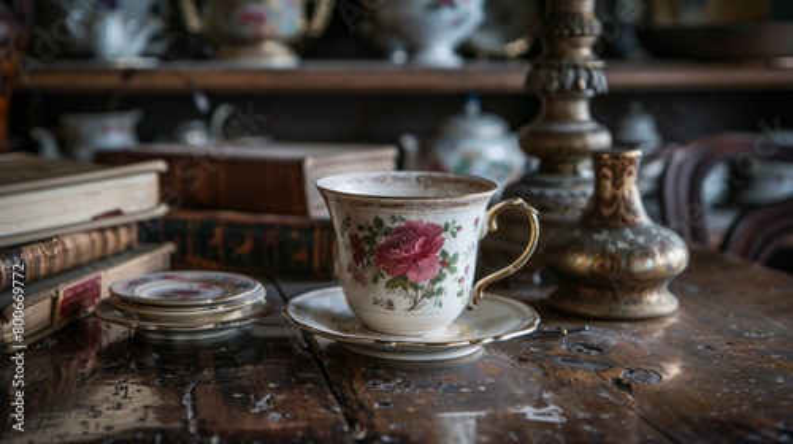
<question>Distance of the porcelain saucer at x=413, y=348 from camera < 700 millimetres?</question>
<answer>no</answer>
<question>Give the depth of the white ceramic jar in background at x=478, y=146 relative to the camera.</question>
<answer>The camera is 162.0 centimetres from the white ceramic jar in background at x=478, y=146.</answer>
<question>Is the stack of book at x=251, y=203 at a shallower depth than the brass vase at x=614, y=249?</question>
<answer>no</answer>
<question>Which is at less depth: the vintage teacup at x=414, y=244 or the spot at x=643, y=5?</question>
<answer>It's the vintage teacup at x=414, y=244.</answer>
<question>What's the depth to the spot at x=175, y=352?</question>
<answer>Maybe 94.5 centimetres.</answer>
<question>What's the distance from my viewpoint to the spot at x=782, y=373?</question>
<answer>Maybe 92.2 centimetres.</answer>
